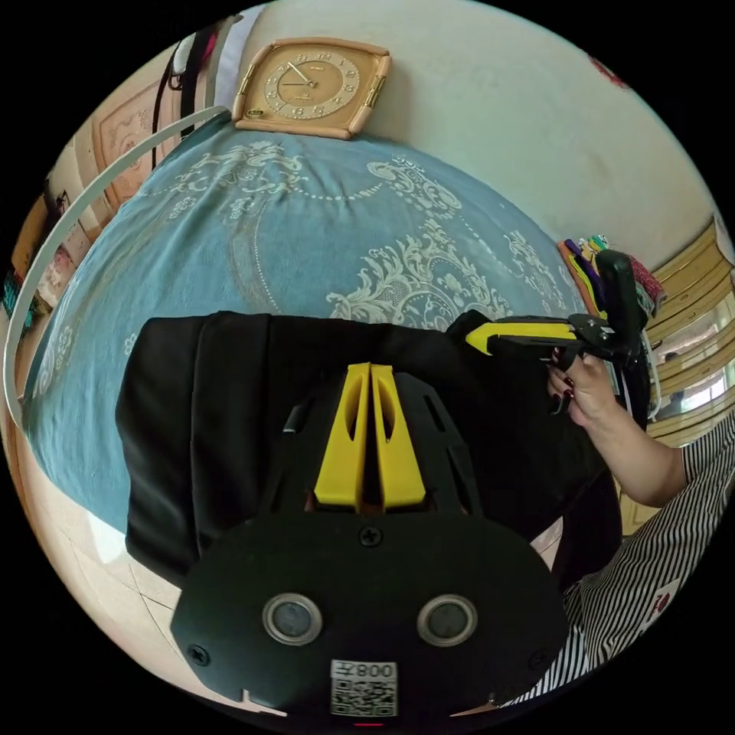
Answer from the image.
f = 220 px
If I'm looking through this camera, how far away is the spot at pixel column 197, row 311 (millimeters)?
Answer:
232 millimeters
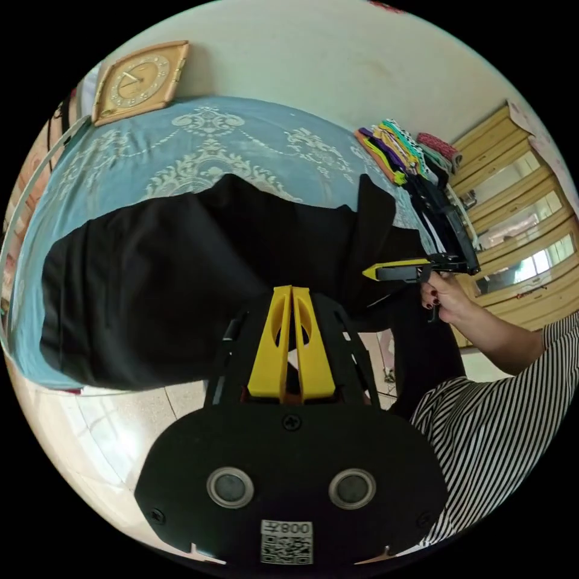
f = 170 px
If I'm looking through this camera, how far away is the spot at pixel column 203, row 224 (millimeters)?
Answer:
270 millimeters
